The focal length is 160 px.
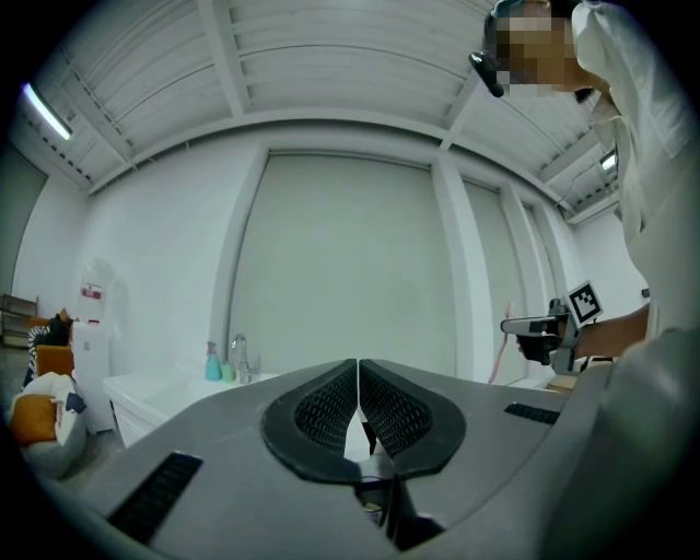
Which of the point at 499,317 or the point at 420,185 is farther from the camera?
the point at 420,185

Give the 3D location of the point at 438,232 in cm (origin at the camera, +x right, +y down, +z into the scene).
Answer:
(70.7, -38.9, 126.1)

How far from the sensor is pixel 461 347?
3.334 ft

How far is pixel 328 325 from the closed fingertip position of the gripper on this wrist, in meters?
0.921

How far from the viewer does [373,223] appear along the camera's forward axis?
3.906 ft

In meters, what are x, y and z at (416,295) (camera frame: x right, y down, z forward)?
(0.441, 0.118, 1.107)

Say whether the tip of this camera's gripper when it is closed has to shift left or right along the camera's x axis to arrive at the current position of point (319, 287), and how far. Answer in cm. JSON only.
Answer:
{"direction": "left", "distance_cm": 21.8}

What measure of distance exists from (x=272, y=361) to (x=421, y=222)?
4.830 feet

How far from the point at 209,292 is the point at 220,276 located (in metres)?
0.119

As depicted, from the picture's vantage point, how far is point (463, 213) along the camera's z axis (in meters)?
1.147

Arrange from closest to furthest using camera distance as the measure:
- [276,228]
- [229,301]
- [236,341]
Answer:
1. [236,341]
2. [229,301]
3. [276,228]

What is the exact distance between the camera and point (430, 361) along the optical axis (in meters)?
1.016

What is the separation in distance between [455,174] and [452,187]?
0.225 meters

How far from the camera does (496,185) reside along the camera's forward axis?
4.765 feet

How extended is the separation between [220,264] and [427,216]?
156.0 cm

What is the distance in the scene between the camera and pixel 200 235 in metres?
0.842

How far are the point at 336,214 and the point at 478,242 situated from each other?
1127 mm

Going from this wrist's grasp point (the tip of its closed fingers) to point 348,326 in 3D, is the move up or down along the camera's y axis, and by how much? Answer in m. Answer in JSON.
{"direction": "down", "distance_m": 0.242}

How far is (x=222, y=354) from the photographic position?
2.662ft

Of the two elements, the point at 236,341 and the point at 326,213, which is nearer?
the point at 236,341

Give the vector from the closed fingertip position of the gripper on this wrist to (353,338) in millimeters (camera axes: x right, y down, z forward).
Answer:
(-3, 317, 880)

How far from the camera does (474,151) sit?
1228 millimetres

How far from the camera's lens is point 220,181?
94.4 cm

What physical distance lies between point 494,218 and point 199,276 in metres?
2.604

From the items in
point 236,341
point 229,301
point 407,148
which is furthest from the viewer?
point 407,148

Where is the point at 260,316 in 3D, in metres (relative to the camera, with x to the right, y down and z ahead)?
(-0.574, 0.235, 0.938)

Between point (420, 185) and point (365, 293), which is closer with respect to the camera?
point (365, 293)
